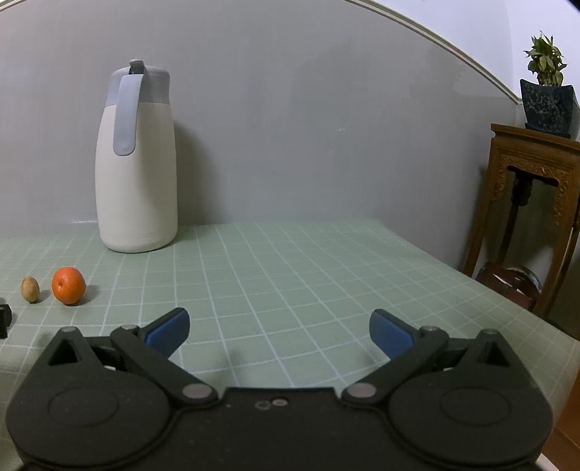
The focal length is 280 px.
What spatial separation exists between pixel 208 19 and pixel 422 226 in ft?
2.30

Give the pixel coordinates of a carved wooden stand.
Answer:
(562, 193)

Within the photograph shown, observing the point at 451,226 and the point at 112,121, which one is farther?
the point at 451,226

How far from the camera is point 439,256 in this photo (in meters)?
0.77

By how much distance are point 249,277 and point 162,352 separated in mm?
223

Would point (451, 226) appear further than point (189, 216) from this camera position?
Yes

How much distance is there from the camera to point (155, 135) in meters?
0.31

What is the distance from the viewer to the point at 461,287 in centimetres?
32.9

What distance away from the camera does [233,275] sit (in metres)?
0.32

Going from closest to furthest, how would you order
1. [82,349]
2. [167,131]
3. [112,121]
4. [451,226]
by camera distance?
[82,349], [112,121], [167,131], [451,226]

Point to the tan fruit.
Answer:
(30, 288)

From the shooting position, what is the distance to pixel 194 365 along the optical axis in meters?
0.18

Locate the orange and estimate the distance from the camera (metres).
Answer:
[68,286], 0.200 metres

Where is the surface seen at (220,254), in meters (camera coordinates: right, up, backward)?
(-0.095, -0.025, -0.371)

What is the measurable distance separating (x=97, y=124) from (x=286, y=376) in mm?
475

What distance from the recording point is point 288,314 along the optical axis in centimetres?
25.6

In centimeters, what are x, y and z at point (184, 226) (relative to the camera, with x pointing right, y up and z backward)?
(-18.1, 1.6, -45.4)

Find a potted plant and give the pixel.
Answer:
[547,92]

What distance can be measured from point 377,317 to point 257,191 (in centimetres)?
41.7

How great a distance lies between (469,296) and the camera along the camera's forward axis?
30.8 cm

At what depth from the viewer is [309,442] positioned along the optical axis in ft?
0.13
